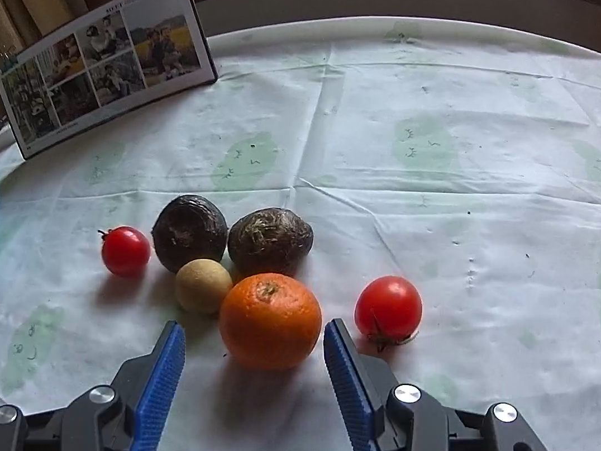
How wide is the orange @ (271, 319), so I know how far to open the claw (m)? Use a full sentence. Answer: Side to side, the width of the orange @ (271, 319) is about 0.038 m.
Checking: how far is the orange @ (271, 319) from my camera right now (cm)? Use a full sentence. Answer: Seen from the camera, the orange @ (271, 319) lies at a depth of 11.7 cm.
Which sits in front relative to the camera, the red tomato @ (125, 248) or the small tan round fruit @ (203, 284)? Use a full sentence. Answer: Comparing the red tomato @ (125, 248) with the small tan round fruit @ (203, 284), the nearer to the camera is the small tan round fruit.
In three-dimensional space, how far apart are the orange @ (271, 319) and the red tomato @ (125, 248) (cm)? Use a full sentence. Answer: Measured in 3D, the distance from the orange @ (271, 319) to the red tomato @ (125, 248) is 10.2 cm.
